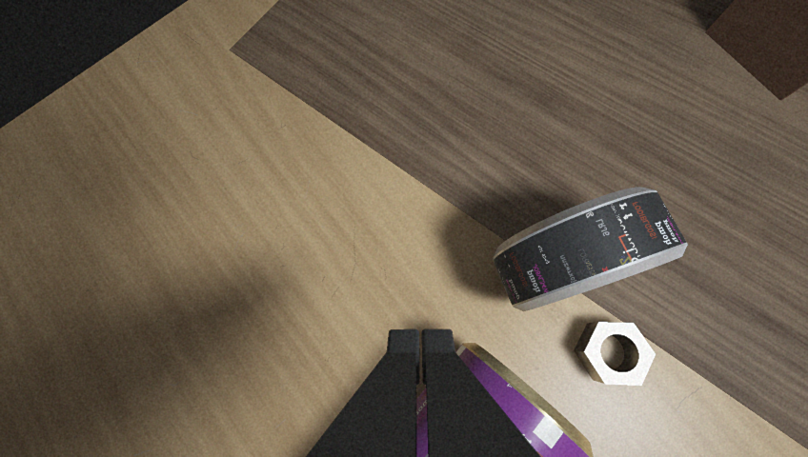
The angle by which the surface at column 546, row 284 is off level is 48°.
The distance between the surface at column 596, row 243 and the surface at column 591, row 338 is 80 mm.
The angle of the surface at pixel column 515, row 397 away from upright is 73°.
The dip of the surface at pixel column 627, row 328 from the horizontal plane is 0°.
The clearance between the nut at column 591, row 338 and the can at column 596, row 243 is 19 mm.
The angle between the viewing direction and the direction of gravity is 16°.
